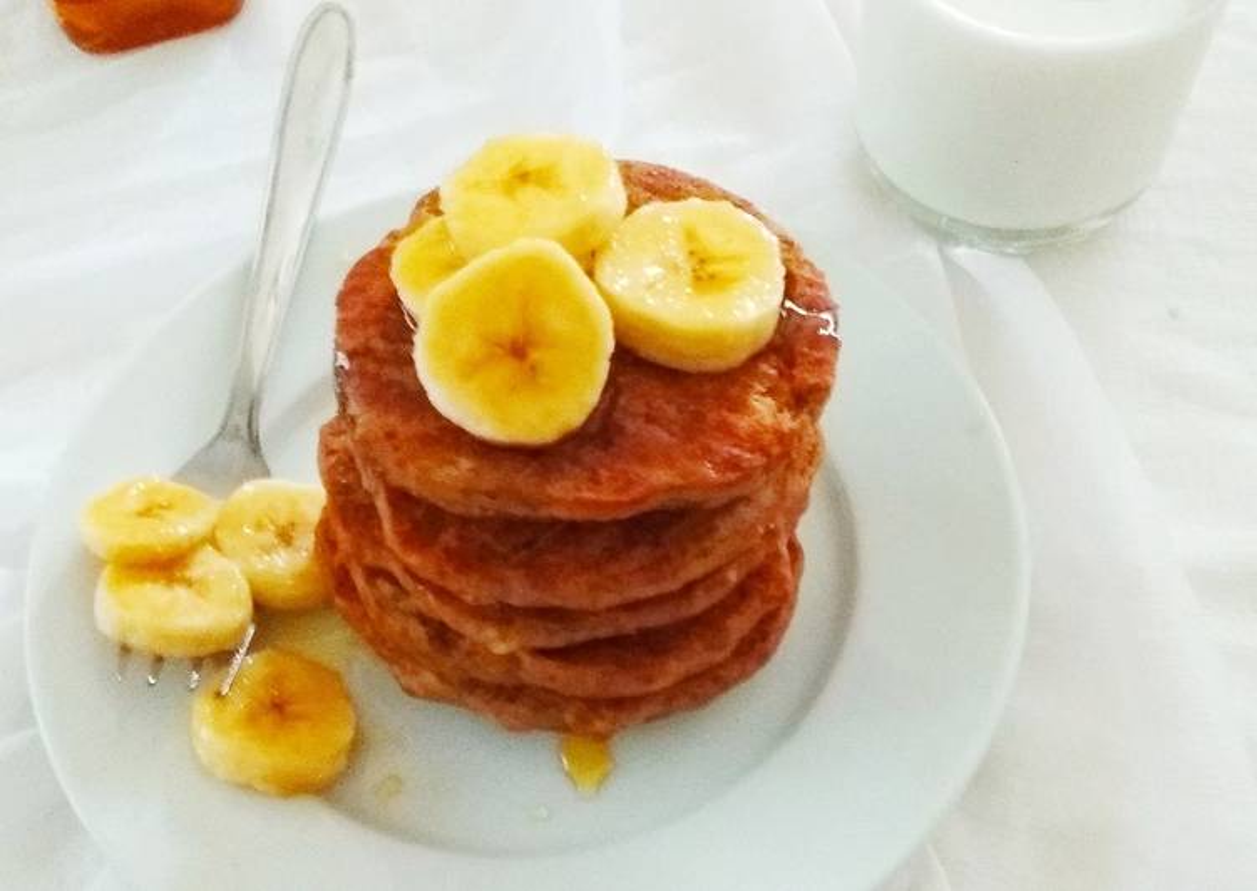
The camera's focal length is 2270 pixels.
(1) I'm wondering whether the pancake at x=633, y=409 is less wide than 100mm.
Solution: Yes
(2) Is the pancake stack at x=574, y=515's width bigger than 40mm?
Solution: Yes
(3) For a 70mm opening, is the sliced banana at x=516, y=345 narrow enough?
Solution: Yes
